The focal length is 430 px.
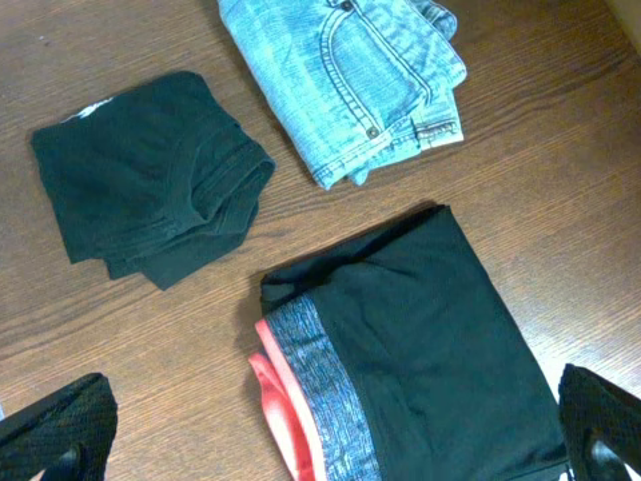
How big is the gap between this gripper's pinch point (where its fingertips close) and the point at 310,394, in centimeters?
21.2

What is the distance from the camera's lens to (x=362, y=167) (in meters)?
0.351

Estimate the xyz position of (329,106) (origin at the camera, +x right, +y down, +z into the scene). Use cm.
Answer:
(0.7, -10.6, 34.3)

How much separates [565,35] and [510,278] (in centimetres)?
24.2

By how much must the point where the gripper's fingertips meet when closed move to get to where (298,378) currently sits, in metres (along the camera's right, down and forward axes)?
(-0.015, 0.061, 0.204)

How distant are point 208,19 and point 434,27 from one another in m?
0.204

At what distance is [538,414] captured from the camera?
1.079 feet

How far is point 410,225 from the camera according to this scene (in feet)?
1.207

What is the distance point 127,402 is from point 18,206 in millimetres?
188

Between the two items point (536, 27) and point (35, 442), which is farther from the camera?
point (536, 27)

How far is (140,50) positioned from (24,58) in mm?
103

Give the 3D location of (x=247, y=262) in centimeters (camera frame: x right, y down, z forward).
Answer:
(-6.0, 1.8, 36.0)

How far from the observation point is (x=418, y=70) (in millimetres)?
343

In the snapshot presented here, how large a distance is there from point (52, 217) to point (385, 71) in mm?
300

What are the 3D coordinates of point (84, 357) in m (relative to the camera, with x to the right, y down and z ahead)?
(-0.187, 0.093, 0.342)

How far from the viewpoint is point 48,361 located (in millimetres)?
340

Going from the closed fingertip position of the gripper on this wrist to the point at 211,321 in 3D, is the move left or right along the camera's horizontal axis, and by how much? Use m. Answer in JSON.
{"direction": "left", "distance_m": 0.088}

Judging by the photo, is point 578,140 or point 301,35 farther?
point 578,140

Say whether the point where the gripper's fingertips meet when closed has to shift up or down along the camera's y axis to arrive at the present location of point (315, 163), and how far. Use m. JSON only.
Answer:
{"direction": "up", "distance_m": 0.096}

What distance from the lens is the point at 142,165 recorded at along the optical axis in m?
0.338

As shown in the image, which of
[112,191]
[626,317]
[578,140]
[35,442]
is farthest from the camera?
[578,140]

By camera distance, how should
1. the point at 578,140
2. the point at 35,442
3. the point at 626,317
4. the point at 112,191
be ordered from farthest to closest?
1. the point at 578,140
2. the point at 626,317
3. the point at 112,191
4. the point at 35,442

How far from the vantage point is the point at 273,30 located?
0.348m

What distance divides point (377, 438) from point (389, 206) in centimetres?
18.3

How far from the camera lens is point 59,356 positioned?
0.341 meters

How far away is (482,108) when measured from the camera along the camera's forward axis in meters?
0.392

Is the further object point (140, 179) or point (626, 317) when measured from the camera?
point (626, 317)
